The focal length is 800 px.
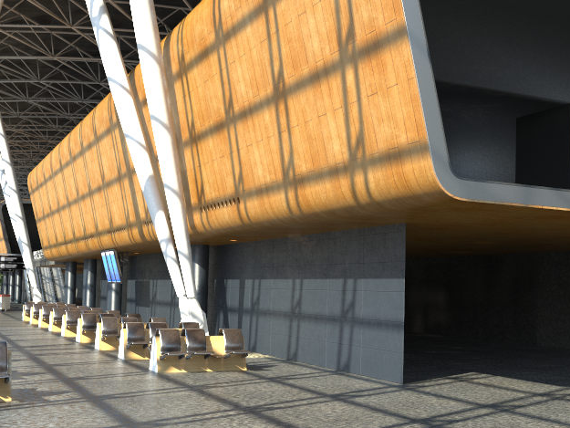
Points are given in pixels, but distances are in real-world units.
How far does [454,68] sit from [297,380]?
8146 millimetres

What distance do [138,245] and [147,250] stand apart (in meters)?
2.28

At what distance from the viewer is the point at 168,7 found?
46563 millimetres

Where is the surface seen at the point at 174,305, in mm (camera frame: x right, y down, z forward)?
(-3926, 3276, 29101)

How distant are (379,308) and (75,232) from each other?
79.5ft

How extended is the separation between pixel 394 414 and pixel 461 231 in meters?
6.41

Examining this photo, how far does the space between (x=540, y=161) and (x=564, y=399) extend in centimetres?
935

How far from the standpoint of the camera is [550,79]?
19.6 meters

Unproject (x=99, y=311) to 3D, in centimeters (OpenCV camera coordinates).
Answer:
(-694, 369, 3086)

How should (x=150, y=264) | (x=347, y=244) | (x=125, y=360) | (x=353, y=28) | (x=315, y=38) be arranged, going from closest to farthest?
(x=353, y=28), (x=315, y=38), (x=347, y=244), (x=125, y=360), (x=150, y=264)

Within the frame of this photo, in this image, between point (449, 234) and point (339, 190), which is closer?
point (339, 190)

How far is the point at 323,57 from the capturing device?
13291 millimetres

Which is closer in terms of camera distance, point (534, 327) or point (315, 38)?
point (315, 38)

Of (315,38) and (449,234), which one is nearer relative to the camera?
(315,38)

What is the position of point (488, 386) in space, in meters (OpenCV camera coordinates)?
(3.79, 3.21, 14.62)

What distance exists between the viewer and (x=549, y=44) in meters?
19.7

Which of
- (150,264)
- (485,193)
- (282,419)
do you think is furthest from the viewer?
(150,264)

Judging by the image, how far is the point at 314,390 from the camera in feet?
45.3

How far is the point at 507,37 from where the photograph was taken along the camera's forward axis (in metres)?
19.2

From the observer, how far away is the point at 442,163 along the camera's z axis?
11137mm

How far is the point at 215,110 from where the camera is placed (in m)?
18.2

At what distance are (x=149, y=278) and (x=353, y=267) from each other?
681 inches

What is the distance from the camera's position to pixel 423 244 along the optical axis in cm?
2150
